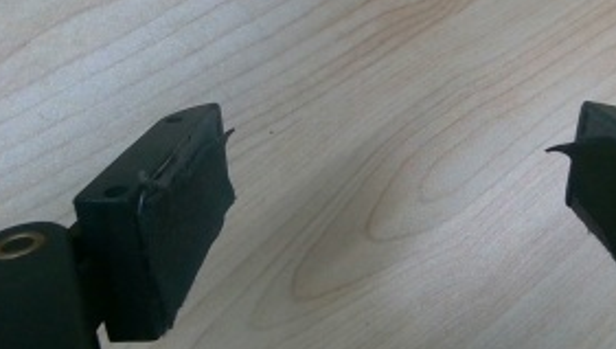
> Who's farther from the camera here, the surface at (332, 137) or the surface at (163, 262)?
the surface at (332, 137)
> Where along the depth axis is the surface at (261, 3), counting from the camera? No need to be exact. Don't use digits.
sixteen centimetres
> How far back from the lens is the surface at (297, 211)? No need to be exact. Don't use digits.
sixteen centimetres
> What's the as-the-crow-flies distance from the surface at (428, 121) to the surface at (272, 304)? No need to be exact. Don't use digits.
eight centimetres
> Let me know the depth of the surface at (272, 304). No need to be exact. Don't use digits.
fifteen centimetres
